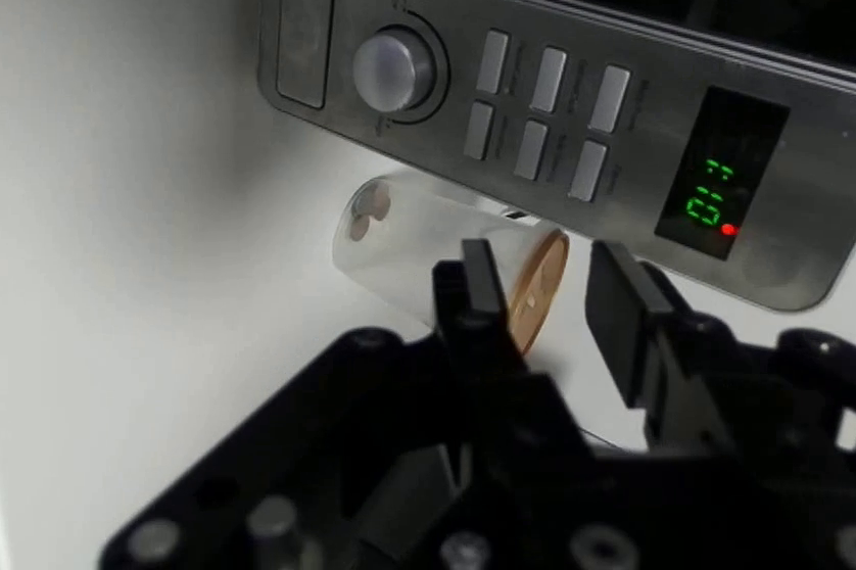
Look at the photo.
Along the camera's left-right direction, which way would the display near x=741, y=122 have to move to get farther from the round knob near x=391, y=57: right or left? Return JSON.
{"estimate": "right"}
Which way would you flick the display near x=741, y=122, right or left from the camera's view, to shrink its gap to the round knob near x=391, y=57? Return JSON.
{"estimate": "left"}
